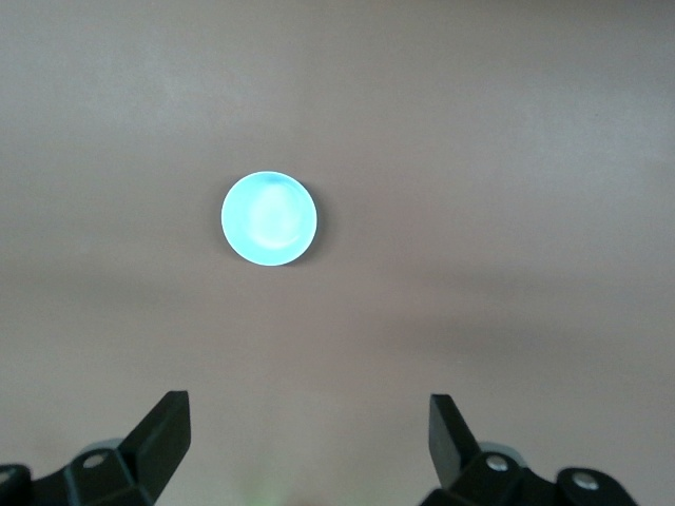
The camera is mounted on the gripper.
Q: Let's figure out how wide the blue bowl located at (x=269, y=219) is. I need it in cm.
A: Roughly 12.4 centimetres.
